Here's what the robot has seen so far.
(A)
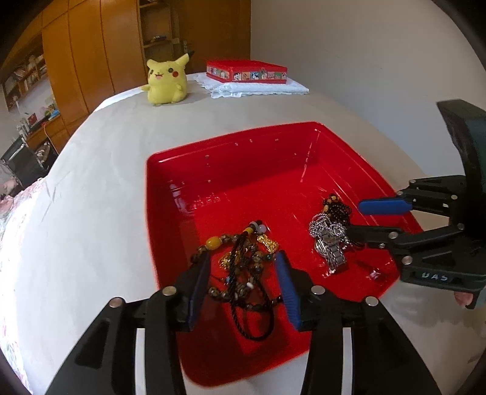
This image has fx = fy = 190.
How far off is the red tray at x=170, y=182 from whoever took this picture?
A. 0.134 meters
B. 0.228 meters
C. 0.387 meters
B
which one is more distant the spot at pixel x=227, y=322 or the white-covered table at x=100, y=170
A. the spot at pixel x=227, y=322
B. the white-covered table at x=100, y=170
B
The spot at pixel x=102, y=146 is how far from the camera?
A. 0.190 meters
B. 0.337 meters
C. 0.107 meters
B
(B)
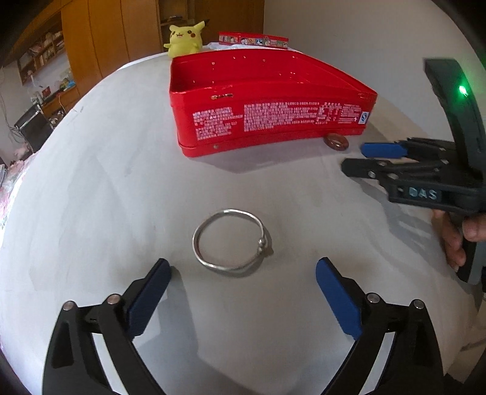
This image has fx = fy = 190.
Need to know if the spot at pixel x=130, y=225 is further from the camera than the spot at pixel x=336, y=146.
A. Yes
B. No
B
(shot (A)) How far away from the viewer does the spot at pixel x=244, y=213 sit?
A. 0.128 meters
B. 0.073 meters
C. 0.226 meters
C
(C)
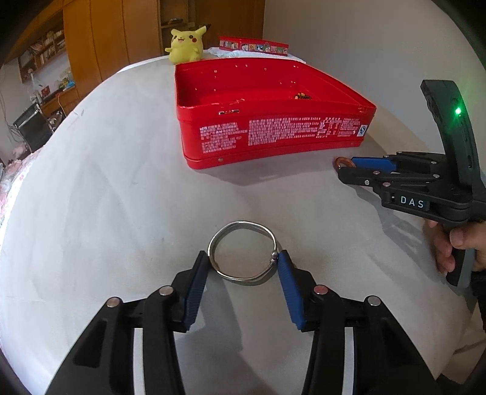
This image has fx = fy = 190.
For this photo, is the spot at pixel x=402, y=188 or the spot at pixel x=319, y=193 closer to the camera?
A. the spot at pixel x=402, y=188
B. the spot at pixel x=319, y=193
A
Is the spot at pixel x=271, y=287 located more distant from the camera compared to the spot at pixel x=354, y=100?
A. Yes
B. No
B
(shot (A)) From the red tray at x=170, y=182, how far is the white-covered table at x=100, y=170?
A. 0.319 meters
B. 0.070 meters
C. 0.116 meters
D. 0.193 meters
D
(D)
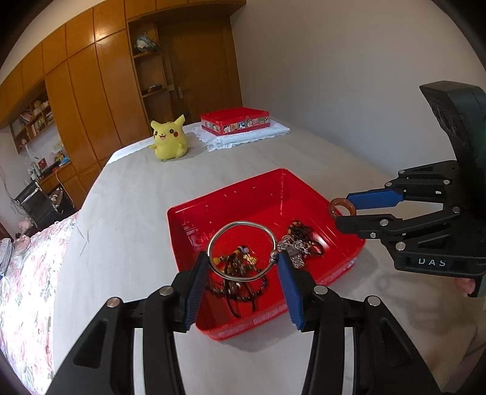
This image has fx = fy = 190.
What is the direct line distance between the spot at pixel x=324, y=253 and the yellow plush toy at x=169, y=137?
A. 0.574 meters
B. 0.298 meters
A
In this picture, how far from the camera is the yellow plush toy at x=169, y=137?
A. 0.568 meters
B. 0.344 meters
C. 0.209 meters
A
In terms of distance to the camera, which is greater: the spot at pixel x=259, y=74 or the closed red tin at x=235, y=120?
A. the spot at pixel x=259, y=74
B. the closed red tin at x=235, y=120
A
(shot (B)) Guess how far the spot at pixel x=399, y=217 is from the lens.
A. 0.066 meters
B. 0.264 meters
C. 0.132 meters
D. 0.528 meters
C
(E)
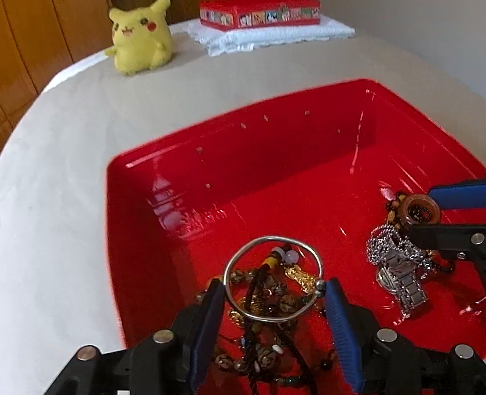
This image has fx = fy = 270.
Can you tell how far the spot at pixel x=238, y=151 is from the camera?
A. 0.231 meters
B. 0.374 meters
A
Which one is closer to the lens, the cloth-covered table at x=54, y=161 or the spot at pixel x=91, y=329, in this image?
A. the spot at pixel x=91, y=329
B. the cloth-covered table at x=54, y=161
A
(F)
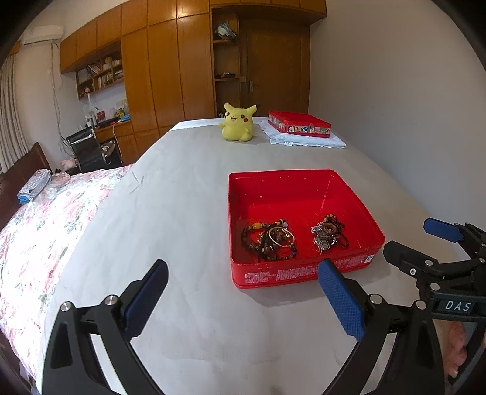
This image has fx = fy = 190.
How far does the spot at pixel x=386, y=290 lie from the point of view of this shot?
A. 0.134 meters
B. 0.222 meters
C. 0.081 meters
B
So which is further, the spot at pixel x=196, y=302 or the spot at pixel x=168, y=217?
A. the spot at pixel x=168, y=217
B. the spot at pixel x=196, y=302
A
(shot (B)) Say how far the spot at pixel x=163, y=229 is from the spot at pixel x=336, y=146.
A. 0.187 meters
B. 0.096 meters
A
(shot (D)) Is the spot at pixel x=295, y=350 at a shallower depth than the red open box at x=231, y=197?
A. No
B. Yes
B
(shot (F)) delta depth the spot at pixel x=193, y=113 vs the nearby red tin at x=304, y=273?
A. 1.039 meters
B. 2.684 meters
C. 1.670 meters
C
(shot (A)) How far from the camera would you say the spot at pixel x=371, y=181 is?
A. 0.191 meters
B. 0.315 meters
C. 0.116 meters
A
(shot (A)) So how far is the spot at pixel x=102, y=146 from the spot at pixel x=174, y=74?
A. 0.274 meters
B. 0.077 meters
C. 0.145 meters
A
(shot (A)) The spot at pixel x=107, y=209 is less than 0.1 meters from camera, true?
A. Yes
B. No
B
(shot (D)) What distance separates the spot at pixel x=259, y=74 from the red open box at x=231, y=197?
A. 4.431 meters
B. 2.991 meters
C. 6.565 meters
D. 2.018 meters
D
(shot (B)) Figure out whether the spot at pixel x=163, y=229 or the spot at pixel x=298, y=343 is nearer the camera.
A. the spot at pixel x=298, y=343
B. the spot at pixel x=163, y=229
A
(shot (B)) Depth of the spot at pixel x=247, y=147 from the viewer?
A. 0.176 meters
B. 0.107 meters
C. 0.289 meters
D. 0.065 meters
A
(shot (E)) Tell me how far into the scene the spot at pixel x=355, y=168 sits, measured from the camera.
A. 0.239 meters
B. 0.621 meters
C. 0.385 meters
A
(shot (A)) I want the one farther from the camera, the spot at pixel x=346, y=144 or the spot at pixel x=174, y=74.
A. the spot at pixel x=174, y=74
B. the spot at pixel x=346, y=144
A
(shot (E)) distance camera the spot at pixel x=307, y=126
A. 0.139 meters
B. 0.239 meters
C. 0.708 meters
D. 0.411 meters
B
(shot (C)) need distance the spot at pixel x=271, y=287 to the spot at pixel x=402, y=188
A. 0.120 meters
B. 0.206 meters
A
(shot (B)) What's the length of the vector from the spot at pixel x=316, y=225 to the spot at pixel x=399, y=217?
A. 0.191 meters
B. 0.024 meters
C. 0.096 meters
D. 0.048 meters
C
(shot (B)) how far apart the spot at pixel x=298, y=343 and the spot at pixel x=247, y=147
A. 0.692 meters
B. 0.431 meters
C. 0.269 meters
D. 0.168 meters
D
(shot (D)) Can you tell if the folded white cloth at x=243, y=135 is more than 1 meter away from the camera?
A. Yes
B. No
B
